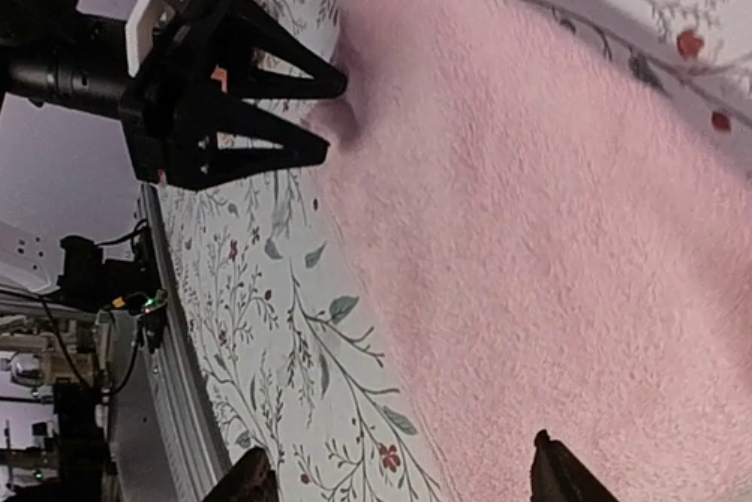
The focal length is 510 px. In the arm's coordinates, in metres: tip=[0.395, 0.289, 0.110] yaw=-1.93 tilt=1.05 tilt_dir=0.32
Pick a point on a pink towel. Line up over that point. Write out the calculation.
Pink towel: at (569, 270)
Spot straight below the gripper: (600, 416)
Gap right in the image ≈ -0.008 m
Gap up in the image ≈ 0.050 m
Image right, in the arm's axes = (cos(yaw), sin(yaw)) = (cos(-1.93), sin(-1.93)) = (-0.352, -0.936)
Image up, in the arm's axes = (-sin(yaw), cos(yaw)) = (0.936, -0.352)
Move = gap right * image right + gap up * image up = -0.008 * (-0.352, -0.936) + 0.050 * (0.936, -0.352) = (0.050, -0.010) m
New position = tip + move = (0.395, 0.289) + (0.050, -0.010) = (0.445, 0.279) m
Length of the move = sqrt(0.050^2 + (-0.010)^2) = 0.051 m
Already lined up (within 0.02 m)? 0.051 >= 0.02, so no
